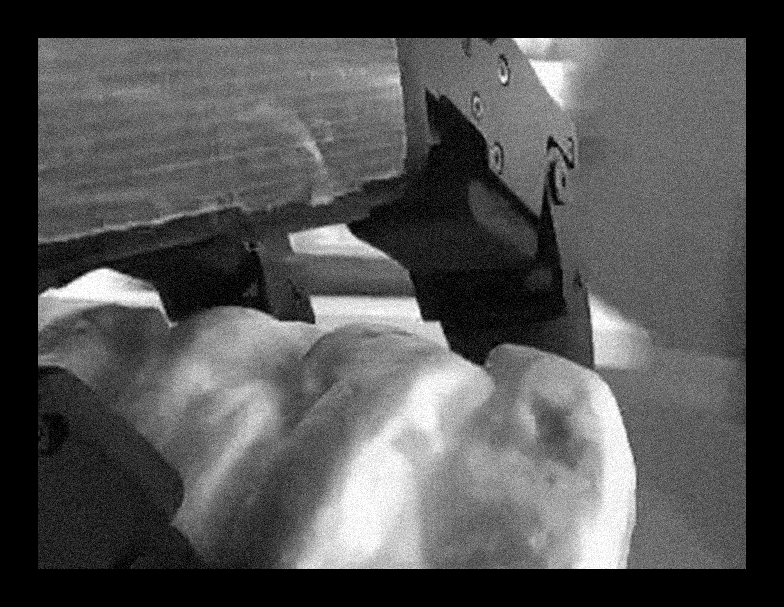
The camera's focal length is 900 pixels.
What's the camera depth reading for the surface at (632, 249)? 3.85 metres
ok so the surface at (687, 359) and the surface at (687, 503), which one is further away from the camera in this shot the surface at (687, 359)
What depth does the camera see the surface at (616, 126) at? 3.89 metres
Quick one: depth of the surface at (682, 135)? 3.65 metres
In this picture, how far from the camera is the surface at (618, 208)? 3.90 metres
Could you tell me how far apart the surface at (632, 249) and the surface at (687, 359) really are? 0.52 metres
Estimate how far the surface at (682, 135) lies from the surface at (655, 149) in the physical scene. 0.14 metres
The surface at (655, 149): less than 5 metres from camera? yep
